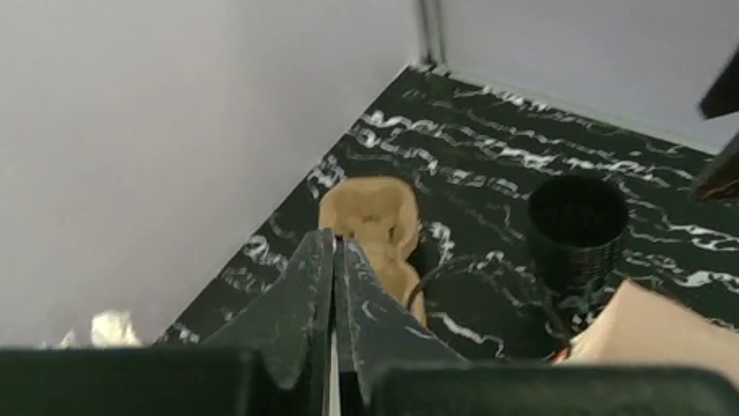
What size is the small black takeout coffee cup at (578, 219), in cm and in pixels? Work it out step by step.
Real size ~ 11.2 cm
Edges: (578, 174), (578, 294)
Size in the image = 294 - 174 = 120 px
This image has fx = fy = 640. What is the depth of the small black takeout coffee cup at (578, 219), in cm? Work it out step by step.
Depth = focal length * real size / size in the image = 640 * 11.2 / 120 = 59.7 cm
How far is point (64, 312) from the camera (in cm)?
60.4
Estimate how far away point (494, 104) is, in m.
0.876
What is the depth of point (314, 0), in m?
0.747
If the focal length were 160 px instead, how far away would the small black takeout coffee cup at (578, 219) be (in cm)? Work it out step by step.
Depth = focal length * real size / size in the image = 160 * 11.2 / 120 = 14.9 cm
